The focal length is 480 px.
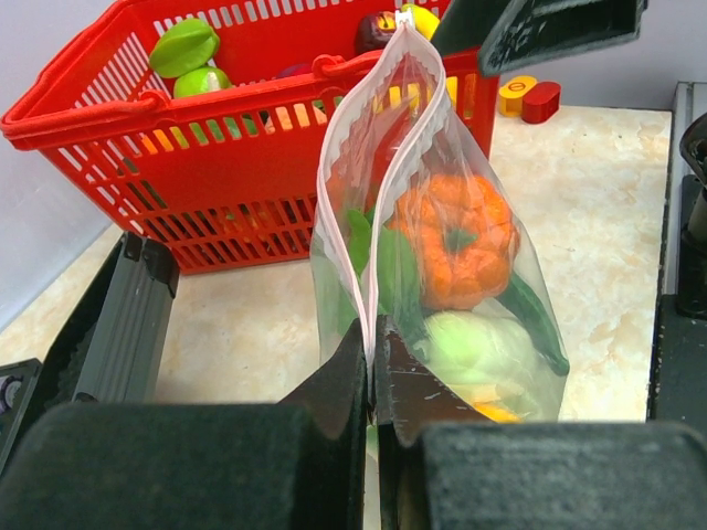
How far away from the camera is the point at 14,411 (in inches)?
17.65

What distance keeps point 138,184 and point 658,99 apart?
2.333 feet

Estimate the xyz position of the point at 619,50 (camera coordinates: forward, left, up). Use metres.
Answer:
(0.656, -0.378, 0.305)

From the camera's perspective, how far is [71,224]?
69.7 cm

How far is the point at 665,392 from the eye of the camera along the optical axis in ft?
1.250

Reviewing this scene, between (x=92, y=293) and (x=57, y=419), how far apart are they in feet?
1.482

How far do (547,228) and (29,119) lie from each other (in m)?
0.513

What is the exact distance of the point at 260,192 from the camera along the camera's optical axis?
0.478m

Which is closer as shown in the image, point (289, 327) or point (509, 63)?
point (509, 63)

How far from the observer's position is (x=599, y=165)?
0.580 metres

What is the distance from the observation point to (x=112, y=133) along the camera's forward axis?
408 millimetres

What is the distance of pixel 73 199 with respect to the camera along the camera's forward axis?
695 millimetres

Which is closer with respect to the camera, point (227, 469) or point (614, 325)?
point (227, 469)

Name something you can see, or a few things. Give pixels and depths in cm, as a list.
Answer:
- pinkish zipper (371, 320): 12.5 cm

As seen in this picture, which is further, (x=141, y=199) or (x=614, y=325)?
(x=141, y=199)

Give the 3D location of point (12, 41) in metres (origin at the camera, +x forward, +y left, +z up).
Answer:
(0.591, 0.413, 0.271)

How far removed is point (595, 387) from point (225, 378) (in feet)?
1.146

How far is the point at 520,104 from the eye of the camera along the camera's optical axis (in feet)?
2.182
